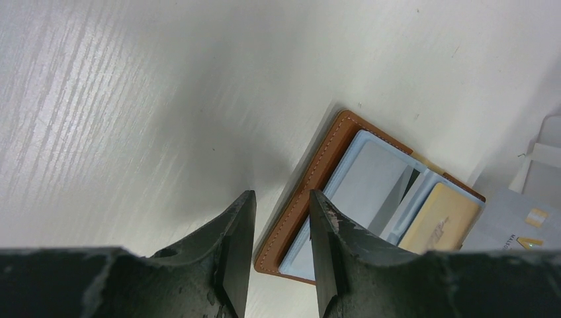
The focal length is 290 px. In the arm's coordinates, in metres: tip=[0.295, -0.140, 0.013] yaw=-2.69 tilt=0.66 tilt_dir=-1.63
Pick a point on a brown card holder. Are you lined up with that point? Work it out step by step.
Brown card holder: at (349, 124)
Going straight down, the gripper lands at: (276, 190)
Gap right in the image ≈ 0.039 m
Gap up in the image ≈ 0.034 m
Image right, in the arm's axes = (cos(yaw), sin(yaw)) = (cos(-2.69), sin(-2.69)) = (-0.900, -0.436)
Image up, in the arm's axes = (-sin(yaw), cos(yaw)) = (0.436, -0.900)
Move = gap right · image right + gap up · image up = 0.039 · (-0.900, -0.436) + 0.034 · (0.436, -0.900) = (-0.020, -0.048) m
Goal = tip + move = (0.295, -0.140) + (-0.020, -0.048) = (0.275, -0.188) m
Length of the move = √((-0.020)² + (-0.048)²) = 0.052 m
Lined up (within 0.02 m)? 0.052 ≥ 0.02, so no
